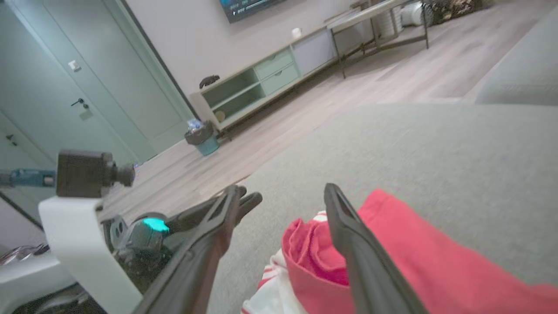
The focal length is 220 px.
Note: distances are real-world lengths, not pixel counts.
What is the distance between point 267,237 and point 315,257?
0.125 m

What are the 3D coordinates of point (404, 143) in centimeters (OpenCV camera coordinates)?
(17.2, -4.3, 29.3)

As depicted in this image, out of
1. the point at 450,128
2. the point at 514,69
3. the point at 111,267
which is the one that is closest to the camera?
the point at 111,267

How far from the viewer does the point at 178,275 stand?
64 millimetres

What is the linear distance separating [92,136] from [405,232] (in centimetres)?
292.8

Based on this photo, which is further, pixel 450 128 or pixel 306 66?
pixel 306 66

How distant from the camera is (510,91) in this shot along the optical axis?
37.6 cm

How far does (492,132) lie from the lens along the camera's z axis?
0.784 feet

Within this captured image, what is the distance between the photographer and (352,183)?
0.898 ft

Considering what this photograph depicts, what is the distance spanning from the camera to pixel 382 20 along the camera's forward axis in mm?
2565

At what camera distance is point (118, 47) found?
2.061m

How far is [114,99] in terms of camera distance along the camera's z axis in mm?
2186

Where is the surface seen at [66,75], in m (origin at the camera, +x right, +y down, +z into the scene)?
(-2.035, -0.952, 1.957)

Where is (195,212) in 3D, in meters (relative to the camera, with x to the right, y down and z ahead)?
(-0.082, 0.037, 0.211)

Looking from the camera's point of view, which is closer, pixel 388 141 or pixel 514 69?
pixel 388 141

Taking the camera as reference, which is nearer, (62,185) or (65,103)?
(62,185)

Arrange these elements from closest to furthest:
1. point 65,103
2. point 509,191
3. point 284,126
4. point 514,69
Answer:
point 509,191, point 514,69, point 284,126, point 65,103

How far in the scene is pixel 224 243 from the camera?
0.084 metres

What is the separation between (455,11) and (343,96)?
1.863 metres

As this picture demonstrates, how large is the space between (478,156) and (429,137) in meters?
0.070

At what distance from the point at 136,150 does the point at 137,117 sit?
14.51 inches

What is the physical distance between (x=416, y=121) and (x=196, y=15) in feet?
7.526

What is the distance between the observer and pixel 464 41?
156.7cm
